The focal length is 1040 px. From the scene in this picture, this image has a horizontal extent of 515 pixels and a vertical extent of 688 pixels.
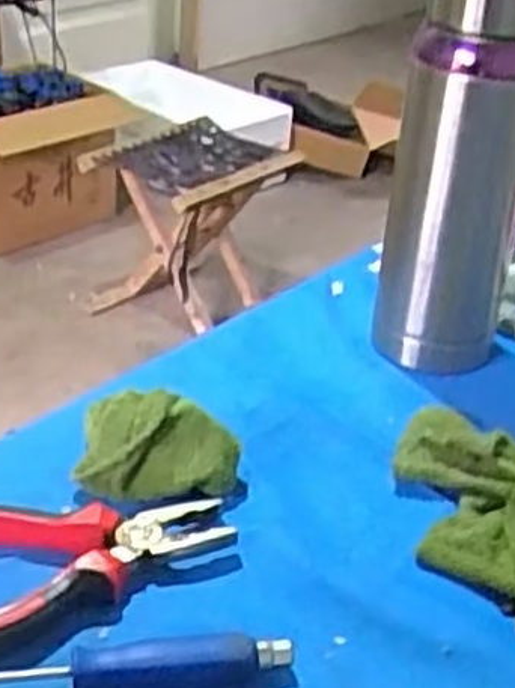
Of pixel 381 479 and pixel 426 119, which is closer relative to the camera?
pixel 381 479

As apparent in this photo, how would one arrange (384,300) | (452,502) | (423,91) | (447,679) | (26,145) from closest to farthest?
(447,679)
(452,502)
(423,91)
(384,300)
(26,145)

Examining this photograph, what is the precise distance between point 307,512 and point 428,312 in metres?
0.178

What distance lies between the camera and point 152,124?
2090mm

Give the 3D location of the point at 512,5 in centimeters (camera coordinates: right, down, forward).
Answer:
(13.7, -18.1, 56.8)

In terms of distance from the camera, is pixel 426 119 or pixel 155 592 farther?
pixel 426 119

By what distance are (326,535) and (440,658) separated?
0.092 metres

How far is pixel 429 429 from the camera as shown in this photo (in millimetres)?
568

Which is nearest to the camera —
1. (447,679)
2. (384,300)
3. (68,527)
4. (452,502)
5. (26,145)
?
(447,679)

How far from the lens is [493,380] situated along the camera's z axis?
25.98 inches

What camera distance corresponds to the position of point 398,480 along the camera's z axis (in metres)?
0.549

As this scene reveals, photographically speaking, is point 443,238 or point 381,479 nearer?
point 381,479

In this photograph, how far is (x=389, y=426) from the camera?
597mm

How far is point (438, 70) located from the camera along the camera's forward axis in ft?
1.944

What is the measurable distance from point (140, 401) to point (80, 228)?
1734mm

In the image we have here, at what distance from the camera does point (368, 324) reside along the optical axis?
69.6cm

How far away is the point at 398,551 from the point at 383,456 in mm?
78

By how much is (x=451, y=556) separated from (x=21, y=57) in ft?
7.859

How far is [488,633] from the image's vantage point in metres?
0.459

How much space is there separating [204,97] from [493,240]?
217.0cm

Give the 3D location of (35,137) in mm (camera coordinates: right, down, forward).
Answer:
(-422, -391, 2041)

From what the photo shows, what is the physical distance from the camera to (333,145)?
2610mm

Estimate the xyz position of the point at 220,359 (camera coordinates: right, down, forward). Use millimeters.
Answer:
(-23, 10, 653)
